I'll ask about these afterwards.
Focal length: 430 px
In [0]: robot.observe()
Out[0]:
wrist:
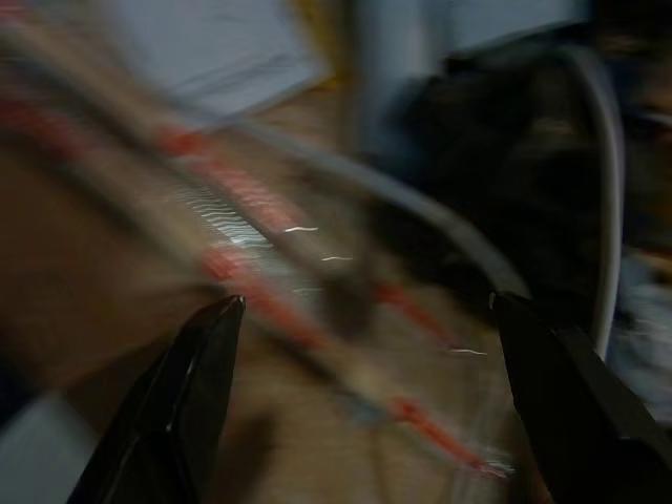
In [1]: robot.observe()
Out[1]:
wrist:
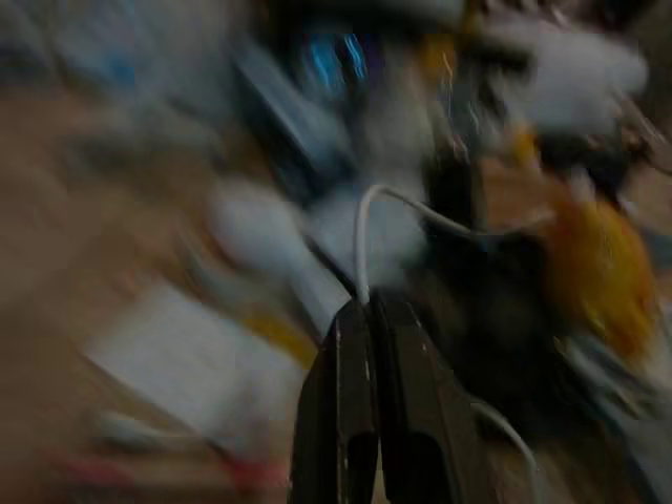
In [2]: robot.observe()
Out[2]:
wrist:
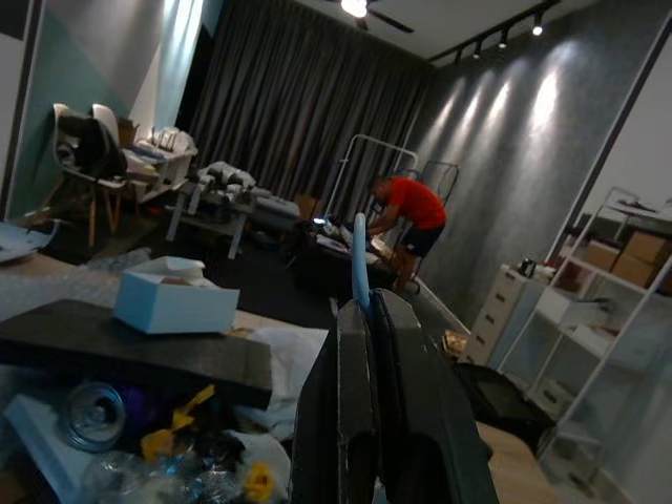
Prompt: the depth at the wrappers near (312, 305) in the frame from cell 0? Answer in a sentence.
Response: The camera sees the wrappers near (312, 305) in the frame from cell 0 at a depth of 5.7 inches.

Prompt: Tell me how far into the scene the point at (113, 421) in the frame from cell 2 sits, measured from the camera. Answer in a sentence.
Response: As far as I can tell, the point at (113, 421) in the frame from cell 2 is 13.1 inches from the camera.

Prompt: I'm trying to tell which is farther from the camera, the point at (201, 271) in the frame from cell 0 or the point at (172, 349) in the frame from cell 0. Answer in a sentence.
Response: Of the point at (201, 271) in the frame from cell 0 and the point at (172, 349) in the frame from cell 0, the camera is farther from the point at (201, 271) in the frame from cell 0.

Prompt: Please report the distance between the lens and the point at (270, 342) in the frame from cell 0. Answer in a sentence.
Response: Along the camera's viewing axis, the point at (270, 342) in the frame from cell 0 is 5.4 inches out.

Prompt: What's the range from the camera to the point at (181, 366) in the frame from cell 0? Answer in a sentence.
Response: The point at (181, 366) in the frame from cell 0 appears at a camera distance of 3.0 inches.

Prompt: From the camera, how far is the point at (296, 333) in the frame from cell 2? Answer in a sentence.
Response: The distance between the lens and the point at (296, 333) in the frame from cell 2 is 21.0 inches.

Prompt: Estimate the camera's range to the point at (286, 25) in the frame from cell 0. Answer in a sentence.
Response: The range from the camera to the point at (286, 25) in the frame from cell 0 is 6.0 inches.

